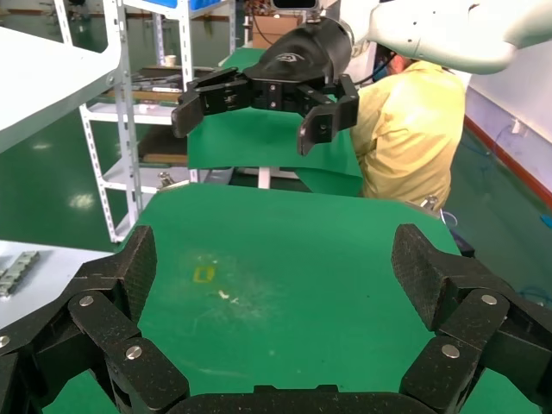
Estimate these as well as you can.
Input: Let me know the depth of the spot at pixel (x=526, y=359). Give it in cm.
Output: I'd estimate 10.2 centimeters.
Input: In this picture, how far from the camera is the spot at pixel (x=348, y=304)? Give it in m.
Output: 0.560 meters, roughly.
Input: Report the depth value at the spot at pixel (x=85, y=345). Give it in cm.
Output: Estimated at 9.8 centimeters.
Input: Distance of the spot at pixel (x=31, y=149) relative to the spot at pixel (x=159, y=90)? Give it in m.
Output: 1.831 meters or so.
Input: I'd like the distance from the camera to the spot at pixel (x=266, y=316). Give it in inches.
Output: Roughly 20.7 inches.
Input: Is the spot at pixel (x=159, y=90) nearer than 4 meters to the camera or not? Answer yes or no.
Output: Yes.
